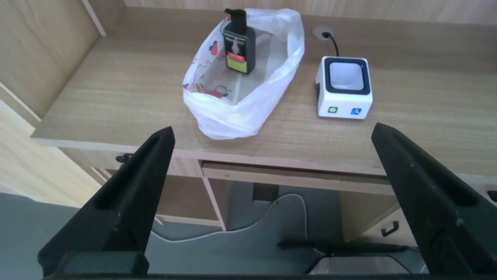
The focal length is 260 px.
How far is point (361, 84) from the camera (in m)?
0.502
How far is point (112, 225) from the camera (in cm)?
7.5
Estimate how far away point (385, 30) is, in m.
0.697
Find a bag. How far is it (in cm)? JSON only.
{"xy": [238, 116], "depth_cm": 43.9}
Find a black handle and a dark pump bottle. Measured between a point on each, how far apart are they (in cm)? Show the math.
Black handle: pixel (385, 233), depth: about 82.2 cm
Dark pump bottle: pixel (238, 33), depth: about 52.4 cm
Gap across the image: about 68.1 cm
Depth gap = 82.2 - 52.4 = 29.8 cm
Total distance = sqrt(gap across the image^2 + depth gap^2) = sqrt(68.1^2 + 29.8^2) = 74.3 cm
